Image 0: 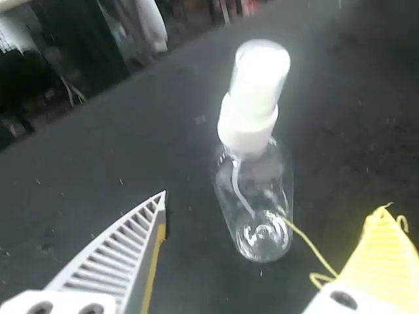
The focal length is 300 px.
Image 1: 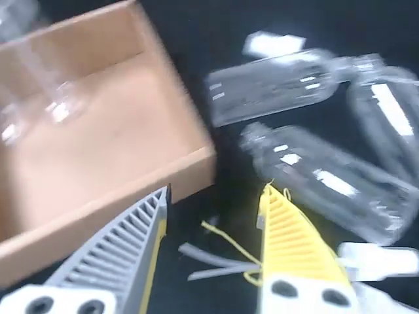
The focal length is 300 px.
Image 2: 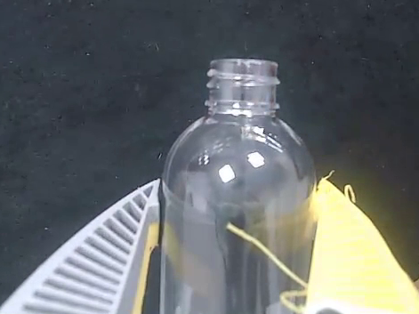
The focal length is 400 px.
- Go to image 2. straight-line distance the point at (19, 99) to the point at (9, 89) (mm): 9
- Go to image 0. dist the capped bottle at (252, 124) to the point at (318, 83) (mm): 230
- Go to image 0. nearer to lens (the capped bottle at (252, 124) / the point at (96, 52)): capped bottle at (252, 124)
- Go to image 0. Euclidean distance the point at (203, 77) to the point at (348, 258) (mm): 266
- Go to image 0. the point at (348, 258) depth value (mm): 188
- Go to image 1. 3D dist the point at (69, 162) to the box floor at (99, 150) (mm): 26
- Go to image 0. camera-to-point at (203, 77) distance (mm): 379
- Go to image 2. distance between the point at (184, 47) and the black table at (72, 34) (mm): 68
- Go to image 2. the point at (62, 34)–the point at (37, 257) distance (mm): 130
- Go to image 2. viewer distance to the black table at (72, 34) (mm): 243
